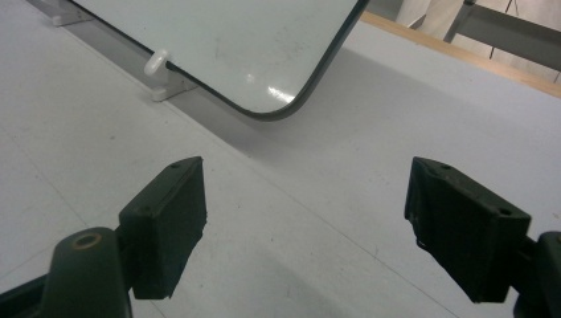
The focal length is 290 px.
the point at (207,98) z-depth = 238mm
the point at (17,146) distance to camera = 185mm
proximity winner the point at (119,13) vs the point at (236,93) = the point at (236,93)
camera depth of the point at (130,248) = 66mm
